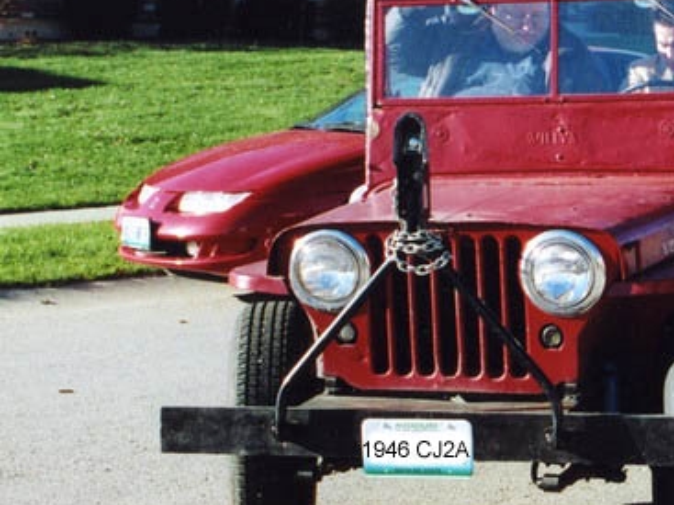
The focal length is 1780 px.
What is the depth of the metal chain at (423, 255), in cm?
480.9
